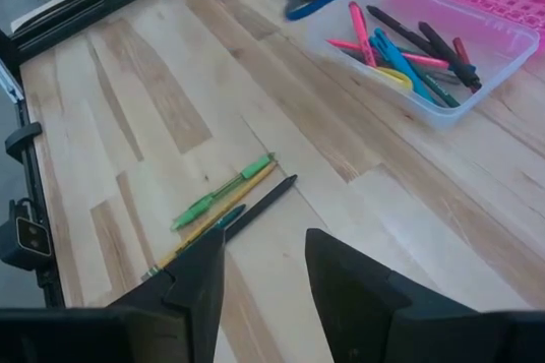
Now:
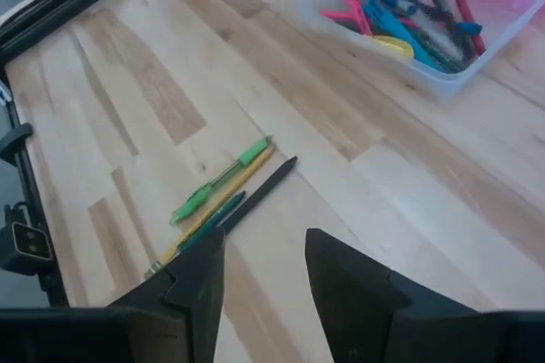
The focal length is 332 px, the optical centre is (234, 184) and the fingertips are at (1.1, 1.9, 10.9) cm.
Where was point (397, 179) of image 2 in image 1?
[390, 203]
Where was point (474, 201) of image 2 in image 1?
[462, 230]
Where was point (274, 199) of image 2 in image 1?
[272, 214]
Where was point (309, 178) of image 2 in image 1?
[307, 196]
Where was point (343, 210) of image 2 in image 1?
[337, 229]
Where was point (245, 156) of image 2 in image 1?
[247, 170]
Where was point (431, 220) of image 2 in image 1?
[420, 244]
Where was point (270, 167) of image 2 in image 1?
[271, 182]
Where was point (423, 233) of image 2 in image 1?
[412, 255]
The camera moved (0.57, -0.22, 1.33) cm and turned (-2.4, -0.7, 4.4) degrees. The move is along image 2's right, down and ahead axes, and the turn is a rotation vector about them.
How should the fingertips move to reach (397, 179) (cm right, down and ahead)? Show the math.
Same point in image 1: (390, 203)
Lens distortion: small
With the camera's turn undone = (390, 203) rotated by (2.4, 0.7, -4.4) degrees = (395, 177)
Shift in x = 395 - 397 = -2 px, too small to triangulate
Estimated depth ≈ 30.4 cm
Right of the camera = (x - centre x) * depth / focal length = (397 - 234) * 30.4 / 332 = 14.9 cm
Down from the camera = (y - centre y) * depth / focal length = (179 - 184) * 30.4 / 332 = -0.5 cm
Offset = (right, down, depth) - fingertips = (14.9, -0.5, 30.4) - (1.1, 1.9, 10.9) = (13.8, -2.4, 19.5) cm
Is that point where the fingertips would close? no
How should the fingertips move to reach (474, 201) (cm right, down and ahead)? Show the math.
Same point in image 1: (462, 230)
Lens distortion: small
With the camera's turn undone = (462, 230) rotated by (2.4, 0.7, -4.4) degrees = (469, 198)
Shift in x = 469 - 474 = -5 px, too small to triangulate
Estimated depth ≈ 27.7 cm
Right of the camera ≈ 20.2 cm
Down from the camera ≈ 1.4 cm
Offset = (right, down, depth) - fingertips = (20.2, 1.4, 27.7) - (1.1, 1.9, 10.9) = (19.1, -0.5, 16.8) cm
Is that point where the fingertips would close? no
